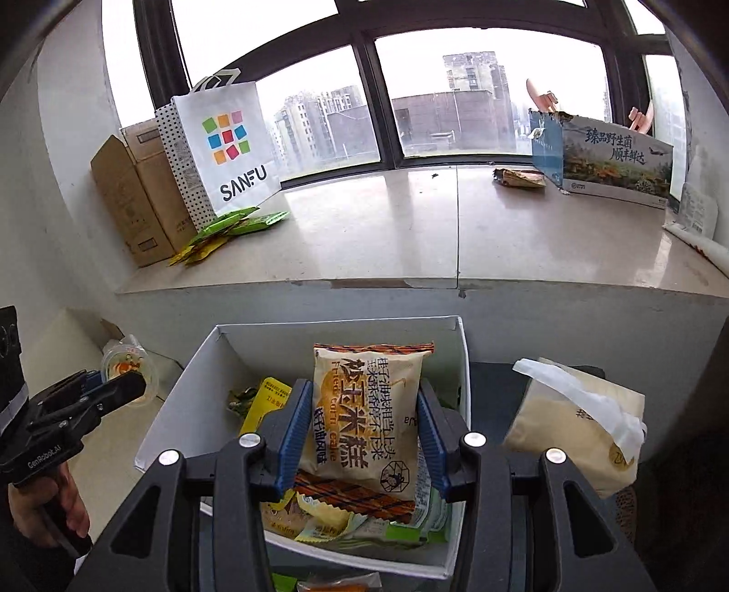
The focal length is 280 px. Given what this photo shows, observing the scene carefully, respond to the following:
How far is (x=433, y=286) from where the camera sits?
0.280m

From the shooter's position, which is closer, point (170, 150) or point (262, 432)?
point (262, 432)

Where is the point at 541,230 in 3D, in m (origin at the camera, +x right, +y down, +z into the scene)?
(0.241, -0.111, 0.302)

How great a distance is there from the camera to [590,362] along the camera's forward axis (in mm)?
261

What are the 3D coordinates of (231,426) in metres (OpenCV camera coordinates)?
(-0.170, 0.150, 0.325)

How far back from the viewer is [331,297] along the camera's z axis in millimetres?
332

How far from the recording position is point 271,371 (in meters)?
0.349

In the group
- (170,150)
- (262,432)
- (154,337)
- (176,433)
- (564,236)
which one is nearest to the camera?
(262,432)

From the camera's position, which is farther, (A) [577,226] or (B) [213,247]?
(B) [213,247]

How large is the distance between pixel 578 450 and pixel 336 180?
808 mm

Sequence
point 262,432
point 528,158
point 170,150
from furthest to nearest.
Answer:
point 528,158 > point 170,150 > point 262,432

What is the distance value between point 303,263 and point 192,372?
0.652 feet

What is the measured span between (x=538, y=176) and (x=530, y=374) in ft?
1.456

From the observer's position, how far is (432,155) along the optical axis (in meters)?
0.673

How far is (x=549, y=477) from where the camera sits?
0.179 feet

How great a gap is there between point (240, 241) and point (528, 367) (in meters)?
0.535

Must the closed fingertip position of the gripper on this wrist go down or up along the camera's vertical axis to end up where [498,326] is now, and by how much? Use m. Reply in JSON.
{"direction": "up", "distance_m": 0.024}

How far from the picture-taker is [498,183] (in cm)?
46.1

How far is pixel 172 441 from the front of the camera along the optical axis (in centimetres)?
23.2

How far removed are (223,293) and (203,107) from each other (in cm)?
53.5

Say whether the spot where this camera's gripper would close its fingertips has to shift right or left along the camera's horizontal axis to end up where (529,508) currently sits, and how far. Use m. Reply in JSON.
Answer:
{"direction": "right", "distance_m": 0.050}

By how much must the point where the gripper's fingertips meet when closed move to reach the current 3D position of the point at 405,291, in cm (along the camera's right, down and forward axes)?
(4.8, -6.1, 16.5)

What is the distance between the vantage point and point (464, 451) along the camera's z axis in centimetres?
7.2

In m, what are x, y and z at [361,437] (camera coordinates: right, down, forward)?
(0.001, 0.049, 0.105)

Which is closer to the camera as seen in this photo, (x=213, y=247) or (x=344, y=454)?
(x=344, y=454)

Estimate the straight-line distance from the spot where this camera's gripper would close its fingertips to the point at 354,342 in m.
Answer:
0.150

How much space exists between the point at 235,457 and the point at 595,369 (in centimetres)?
39.1
